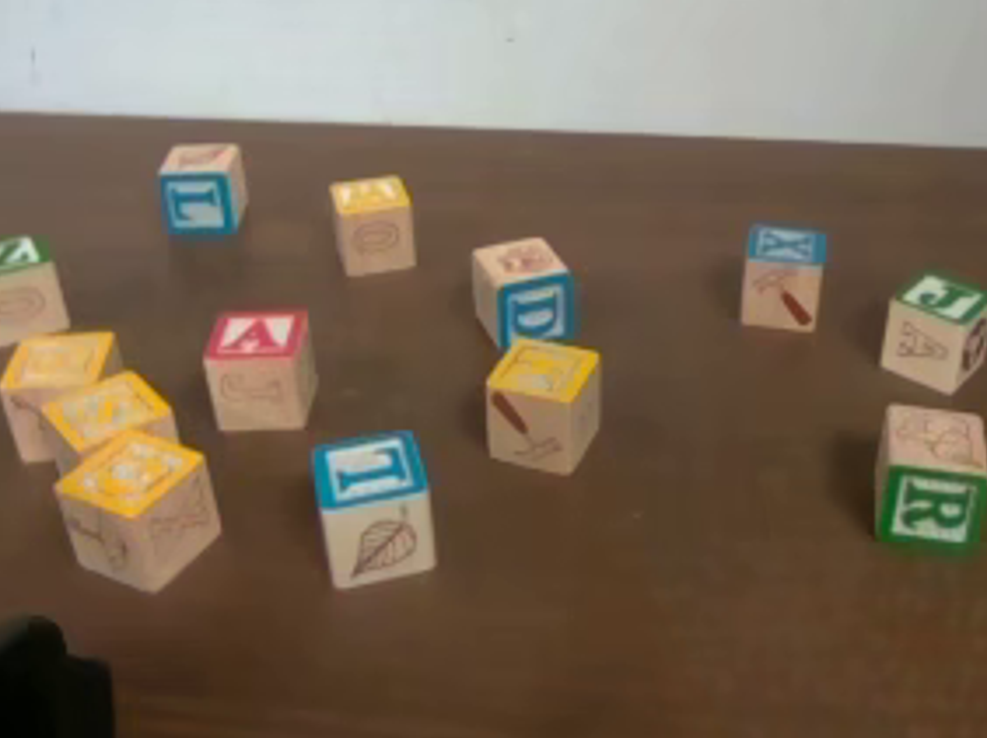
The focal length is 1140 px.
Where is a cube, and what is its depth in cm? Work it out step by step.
Location: (369, 470)
Edge pixels: (362, 437), (388, 578)
Size in the image = √((388 - 362)² + (578 - 437)²) = 143 px
Real size ≈ 4.2 cm
Depth = focal length × real size / size in the image = 1140 × 4.2 / 143 = 33.5 cm
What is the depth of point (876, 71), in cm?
60.1
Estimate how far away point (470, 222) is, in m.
0.533
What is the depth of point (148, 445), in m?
0.338
